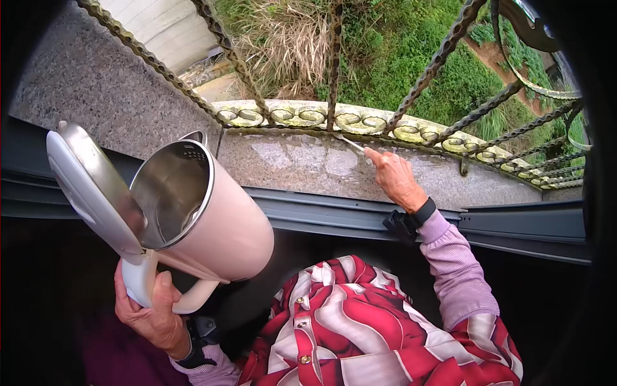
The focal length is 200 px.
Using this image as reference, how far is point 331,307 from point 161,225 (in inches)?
10.19

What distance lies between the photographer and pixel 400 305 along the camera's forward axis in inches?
8.09

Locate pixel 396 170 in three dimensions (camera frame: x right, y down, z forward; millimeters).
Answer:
(167, -47, 302)

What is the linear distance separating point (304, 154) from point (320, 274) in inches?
10.02

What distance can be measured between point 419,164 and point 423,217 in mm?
189

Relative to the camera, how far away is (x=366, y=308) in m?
0.210

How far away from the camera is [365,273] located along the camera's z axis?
0.350 meters

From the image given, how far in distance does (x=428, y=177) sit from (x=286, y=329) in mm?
432

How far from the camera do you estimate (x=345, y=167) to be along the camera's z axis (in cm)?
41.6

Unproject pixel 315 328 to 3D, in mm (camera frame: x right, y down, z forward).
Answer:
(22, 160, 204)

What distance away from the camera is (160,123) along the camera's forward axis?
0.242m

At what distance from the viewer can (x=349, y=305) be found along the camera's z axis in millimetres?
229

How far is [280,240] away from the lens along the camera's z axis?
134.8 centimetres

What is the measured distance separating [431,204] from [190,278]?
16.39 inches

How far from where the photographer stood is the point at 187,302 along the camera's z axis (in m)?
0.200

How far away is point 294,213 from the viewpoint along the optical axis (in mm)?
382

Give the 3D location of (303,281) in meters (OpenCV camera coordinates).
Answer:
(0.011, 0.166, 0.368)
